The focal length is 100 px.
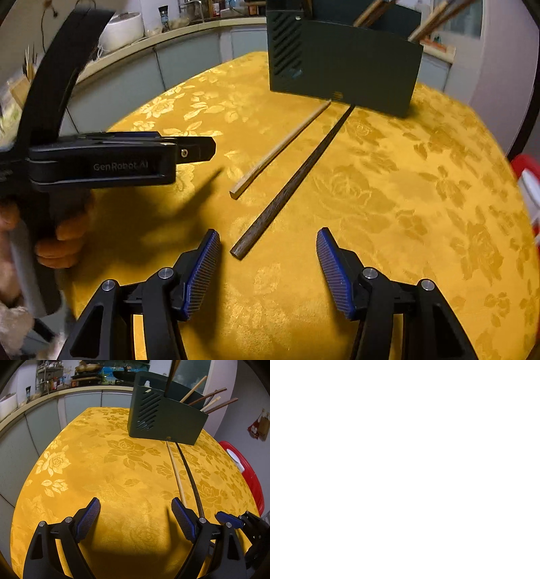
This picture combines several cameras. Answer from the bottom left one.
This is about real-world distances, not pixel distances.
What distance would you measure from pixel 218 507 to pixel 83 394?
41.48 inches

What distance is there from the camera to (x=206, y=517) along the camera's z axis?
0.13 metres

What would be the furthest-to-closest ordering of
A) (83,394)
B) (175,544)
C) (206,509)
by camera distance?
(83,394), (206,509), (175,544)

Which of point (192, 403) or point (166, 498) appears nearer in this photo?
point (166, 498)

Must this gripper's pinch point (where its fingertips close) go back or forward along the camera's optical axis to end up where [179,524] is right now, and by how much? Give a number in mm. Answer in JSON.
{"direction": "back", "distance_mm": 43}

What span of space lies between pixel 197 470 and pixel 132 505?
0.17 m

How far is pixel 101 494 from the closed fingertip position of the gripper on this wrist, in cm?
4.4

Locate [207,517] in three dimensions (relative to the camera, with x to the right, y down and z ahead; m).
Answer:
(0.120, 0.074, 0.127)

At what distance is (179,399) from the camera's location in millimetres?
205

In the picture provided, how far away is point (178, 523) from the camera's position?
8.9 centimetres

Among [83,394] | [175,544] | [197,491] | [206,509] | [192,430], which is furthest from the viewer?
[83,394]

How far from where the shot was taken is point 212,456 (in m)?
0.27

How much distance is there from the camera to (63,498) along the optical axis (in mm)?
115

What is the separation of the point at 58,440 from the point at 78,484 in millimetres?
156

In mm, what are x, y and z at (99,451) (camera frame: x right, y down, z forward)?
(-68, -40, 190)

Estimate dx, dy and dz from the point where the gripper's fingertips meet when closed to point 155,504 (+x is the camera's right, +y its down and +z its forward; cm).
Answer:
(2.8, 0.9, 0.4)

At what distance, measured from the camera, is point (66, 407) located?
0.66 meters

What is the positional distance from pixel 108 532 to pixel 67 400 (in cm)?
105.2

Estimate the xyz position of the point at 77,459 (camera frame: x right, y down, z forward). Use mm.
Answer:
(-103, -22, 167)

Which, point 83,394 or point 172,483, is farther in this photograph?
point 83,394

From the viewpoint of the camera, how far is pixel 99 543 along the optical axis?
0.293 feet

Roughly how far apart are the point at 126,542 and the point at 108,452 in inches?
6.04

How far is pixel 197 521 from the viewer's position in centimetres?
6.7

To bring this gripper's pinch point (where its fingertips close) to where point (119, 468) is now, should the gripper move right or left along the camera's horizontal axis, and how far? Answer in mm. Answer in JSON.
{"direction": "left", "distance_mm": 26}

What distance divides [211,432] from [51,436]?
1.47m

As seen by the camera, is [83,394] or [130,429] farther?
[83,394]

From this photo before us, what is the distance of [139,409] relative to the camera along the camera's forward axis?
190 millimetres
